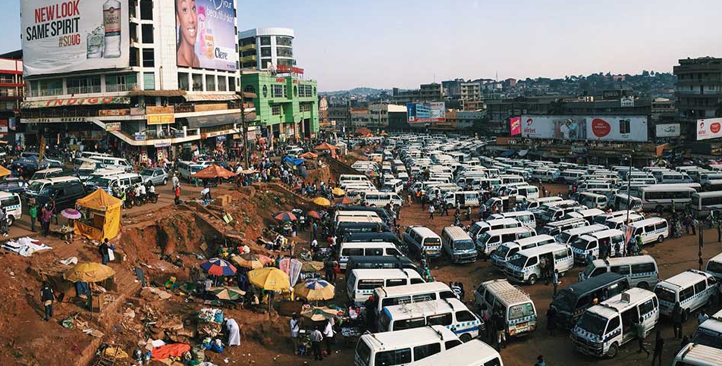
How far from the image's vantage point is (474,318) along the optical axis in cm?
1625

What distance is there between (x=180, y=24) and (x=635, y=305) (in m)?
47.9

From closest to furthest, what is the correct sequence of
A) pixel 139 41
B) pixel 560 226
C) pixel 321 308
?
1. pixel 321 308
2. pixel 560 226
3. pixel 139 41

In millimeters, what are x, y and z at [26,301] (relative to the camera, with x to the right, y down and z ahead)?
(-8634, 3051, 15666)

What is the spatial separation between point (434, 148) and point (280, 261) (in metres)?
54.0

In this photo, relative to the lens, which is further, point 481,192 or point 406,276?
point 481,192

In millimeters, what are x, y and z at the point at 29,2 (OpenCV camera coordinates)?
(-30113, -16499, 53659)

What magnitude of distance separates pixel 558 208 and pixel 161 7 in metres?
38.8

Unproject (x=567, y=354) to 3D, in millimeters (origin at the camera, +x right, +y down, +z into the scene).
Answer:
(5778, 4783, 15752)

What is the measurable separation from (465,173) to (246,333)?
31.0 metres

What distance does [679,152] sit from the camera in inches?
2258

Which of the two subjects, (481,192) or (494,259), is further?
(481,192)

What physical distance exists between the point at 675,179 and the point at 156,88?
141 ft

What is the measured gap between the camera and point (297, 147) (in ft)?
197

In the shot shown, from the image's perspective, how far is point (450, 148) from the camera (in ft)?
245

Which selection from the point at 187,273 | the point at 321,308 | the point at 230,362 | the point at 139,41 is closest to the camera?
the point at 230,362

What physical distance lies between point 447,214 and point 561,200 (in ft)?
23.2

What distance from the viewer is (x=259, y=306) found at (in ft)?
61.3

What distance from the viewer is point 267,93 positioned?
68.9 m

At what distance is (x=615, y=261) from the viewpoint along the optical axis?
20.0 m

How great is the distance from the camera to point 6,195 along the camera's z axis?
72.5ft

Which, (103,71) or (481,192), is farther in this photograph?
(103,71)

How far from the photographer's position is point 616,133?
55.8m
